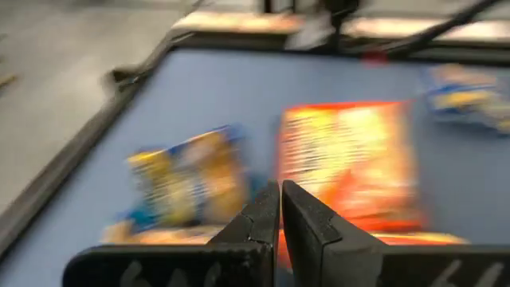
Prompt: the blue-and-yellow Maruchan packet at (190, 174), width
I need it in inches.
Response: Close to 4.3 in.

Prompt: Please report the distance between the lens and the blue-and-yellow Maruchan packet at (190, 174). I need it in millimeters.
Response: About 262 mm from the camera.

